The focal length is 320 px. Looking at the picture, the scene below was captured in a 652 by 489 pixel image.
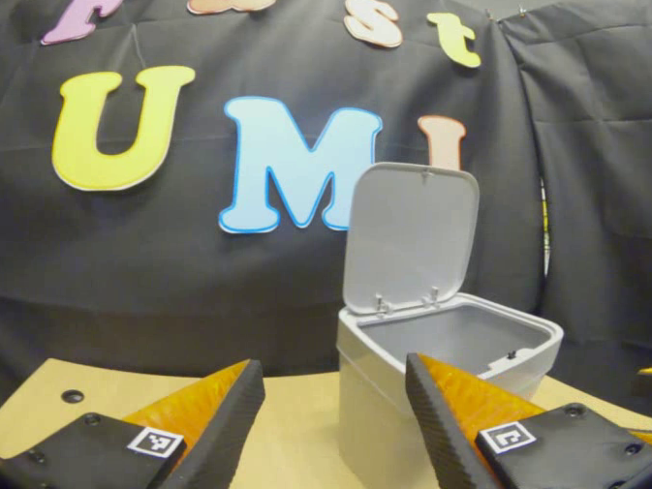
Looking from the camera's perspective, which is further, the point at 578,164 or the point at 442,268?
the point at 578,164

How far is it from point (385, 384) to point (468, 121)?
0.895m

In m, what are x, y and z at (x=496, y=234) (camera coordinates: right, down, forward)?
(0.529, -0.027, 0.859)

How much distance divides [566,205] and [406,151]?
0.588m

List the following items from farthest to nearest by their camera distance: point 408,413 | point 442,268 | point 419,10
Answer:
point 419,10
point 442,268
point 408,413

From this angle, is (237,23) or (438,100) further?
(438,100)

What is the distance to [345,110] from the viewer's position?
667 mm

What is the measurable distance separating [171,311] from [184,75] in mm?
595

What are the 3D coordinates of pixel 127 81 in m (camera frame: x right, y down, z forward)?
(-0.450, -0.407, 0.498)

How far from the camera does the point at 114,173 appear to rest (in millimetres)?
527

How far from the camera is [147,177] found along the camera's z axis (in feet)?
1.811

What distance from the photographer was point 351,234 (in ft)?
1.241

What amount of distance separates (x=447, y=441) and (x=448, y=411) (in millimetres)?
18

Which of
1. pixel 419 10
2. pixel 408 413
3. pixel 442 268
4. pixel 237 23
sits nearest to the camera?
pixel 408 413

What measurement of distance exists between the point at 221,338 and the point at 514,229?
914 millimetres

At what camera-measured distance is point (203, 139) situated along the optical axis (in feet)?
1.902

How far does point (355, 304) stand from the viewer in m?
0.407

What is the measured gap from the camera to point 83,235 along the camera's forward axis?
0.518 meters

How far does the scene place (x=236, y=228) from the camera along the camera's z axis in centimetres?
62.3

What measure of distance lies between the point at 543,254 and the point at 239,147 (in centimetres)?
100.6

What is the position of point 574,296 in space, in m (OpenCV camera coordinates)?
(0.777, 0.202, 0.726)

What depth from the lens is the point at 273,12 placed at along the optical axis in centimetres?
57.7

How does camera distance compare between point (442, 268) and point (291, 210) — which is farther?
point (291, 210)
